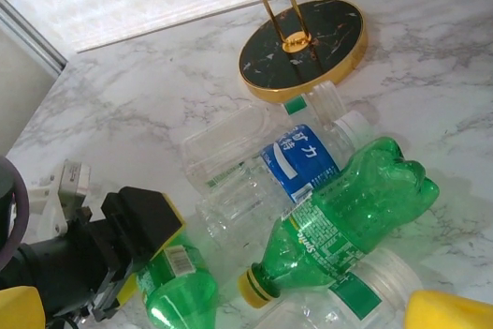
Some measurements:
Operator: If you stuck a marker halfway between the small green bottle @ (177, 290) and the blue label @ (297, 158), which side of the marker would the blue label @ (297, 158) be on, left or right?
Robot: right
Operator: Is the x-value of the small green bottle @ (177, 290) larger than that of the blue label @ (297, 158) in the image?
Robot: no
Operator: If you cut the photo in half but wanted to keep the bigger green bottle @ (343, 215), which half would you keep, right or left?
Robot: right
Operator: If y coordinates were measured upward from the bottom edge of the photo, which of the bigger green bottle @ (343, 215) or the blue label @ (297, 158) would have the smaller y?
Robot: the bigger green bottle
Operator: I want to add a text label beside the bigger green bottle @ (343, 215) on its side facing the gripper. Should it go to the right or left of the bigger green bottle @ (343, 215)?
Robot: left
